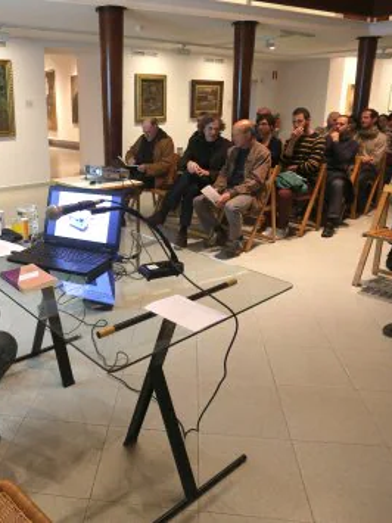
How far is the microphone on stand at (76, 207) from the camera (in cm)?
155.8
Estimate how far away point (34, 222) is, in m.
2.58
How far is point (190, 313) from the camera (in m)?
1.62
